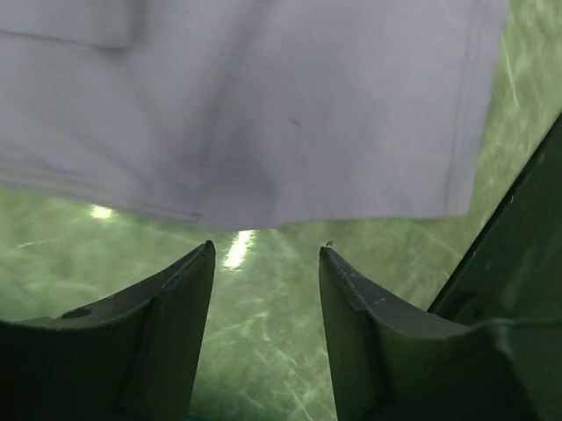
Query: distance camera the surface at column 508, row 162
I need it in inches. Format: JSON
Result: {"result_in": 9.5}
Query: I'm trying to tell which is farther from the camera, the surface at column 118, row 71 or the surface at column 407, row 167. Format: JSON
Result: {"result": "surface at column 407, row 167"}
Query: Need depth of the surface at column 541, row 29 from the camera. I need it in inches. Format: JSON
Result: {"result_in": 8.5}
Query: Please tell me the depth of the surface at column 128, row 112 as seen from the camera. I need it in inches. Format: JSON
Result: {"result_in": 7.2}
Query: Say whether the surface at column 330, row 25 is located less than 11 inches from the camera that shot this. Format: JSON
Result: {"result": true}
